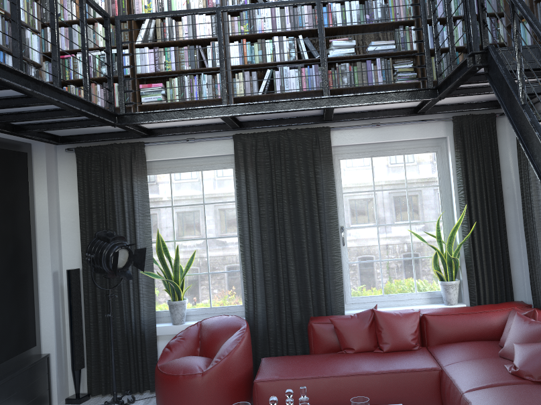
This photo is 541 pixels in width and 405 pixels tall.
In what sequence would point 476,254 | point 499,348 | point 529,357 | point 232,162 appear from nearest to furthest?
point 529,357 → point 499,348 → point 476,254 → point 232,162

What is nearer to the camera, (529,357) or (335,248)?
(529,357)

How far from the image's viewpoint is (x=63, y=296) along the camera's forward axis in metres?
5.90

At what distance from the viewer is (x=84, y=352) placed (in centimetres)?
590

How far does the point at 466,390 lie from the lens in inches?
157

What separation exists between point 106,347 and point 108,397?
1.50 ft

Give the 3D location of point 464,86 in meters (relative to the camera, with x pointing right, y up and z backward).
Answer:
(1.56, 0.93, -4.67)

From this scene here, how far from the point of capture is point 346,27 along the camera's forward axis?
17.8 ft

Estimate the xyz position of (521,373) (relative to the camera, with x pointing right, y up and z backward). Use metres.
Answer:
(1.68, -1.14, -4.00)

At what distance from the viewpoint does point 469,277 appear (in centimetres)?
554

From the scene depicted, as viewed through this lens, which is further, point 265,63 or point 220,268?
point 220,268

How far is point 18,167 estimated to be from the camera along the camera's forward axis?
17.7ft

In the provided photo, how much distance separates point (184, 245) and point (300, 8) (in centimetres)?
257

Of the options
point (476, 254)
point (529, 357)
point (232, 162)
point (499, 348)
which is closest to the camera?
point (529, 357)

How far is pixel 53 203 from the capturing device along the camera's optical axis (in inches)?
228

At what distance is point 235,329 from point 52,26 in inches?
114

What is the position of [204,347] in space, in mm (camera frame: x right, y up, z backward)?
(-577, -1265, -5309)

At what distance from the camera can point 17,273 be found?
5.29m

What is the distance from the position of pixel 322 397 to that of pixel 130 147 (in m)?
2.91

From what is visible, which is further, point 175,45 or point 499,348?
point 175,45

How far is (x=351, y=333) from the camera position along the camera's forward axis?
512cm

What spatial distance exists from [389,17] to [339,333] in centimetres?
290

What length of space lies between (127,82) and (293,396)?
3.18 m
